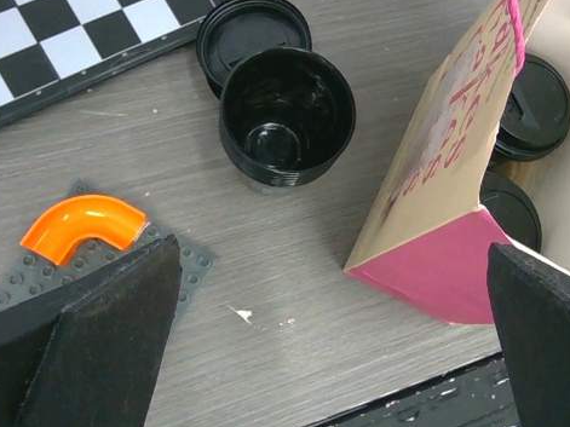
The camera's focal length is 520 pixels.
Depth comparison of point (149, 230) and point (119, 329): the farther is point (149, 230).
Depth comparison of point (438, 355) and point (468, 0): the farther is point (468, 0).
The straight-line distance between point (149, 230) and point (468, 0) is 0.391 meters.
